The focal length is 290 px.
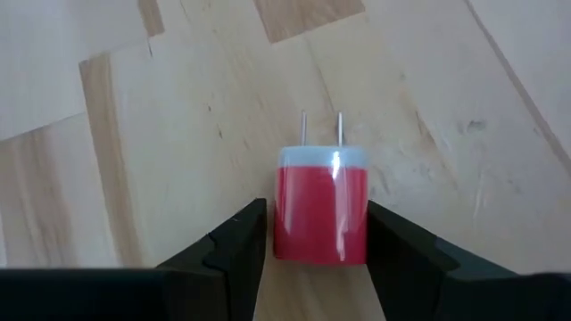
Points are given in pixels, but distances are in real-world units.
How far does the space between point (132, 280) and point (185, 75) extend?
110mm

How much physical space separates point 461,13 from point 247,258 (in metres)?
0.137

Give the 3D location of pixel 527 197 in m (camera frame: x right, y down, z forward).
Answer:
(0.092, 0.014, 0.108)

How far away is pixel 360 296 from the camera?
0.343 feet

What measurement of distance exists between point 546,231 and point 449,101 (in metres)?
0.059

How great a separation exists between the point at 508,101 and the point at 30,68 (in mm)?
212

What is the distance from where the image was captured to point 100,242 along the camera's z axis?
0.115 meters

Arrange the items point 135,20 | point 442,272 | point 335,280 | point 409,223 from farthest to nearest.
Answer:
point 135,20
point 335,280
point 409,223
point 442,272

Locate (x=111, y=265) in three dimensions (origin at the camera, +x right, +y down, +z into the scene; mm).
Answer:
(-68, 41, 112)

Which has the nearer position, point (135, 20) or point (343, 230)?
point (343, 230)

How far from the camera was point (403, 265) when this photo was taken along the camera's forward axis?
0.241 ft

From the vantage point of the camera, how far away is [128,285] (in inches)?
1.43

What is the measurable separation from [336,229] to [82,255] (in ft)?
0.331

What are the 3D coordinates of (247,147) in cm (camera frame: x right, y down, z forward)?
(-1.5, -0.6, 12.0)

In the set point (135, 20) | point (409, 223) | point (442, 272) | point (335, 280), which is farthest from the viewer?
point (135, 20)

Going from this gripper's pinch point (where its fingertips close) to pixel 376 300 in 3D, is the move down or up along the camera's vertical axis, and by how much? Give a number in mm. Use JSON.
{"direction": "down", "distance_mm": 31}

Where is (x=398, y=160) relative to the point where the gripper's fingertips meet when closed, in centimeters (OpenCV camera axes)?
(3.4, -1.9, 0.6)

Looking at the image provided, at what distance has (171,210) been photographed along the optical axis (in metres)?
0.116

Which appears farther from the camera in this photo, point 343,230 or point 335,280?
point 335,280

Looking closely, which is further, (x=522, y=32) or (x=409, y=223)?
(x=522, y=32)

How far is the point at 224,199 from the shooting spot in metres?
0.116

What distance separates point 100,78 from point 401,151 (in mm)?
136

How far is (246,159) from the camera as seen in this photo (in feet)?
0.390

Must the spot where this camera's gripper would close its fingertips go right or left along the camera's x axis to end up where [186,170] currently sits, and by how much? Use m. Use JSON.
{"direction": "left", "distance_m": 0.051}

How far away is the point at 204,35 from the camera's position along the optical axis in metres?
0.134

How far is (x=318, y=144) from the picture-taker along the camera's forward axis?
0.118 meters

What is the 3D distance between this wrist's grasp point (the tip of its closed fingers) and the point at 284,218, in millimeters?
22
